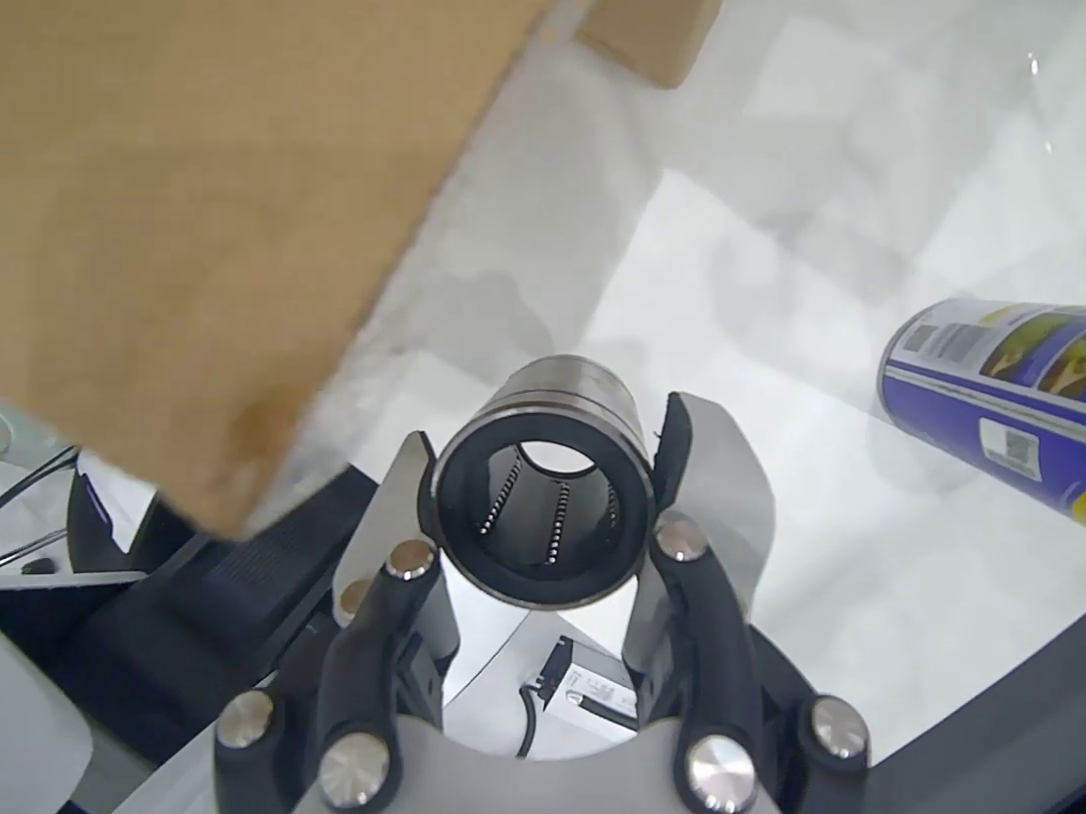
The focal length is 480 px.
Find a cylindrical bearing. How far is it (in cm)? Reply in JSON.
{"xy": [575, 537], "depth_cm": 11.8}
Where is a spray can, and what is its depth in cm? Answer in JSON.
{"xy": [1037, 426], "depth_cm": 13.1}
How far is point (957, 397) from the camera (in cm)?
16.6
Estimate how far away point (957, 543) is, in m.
0.239
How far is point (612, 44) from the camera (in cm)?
18.4
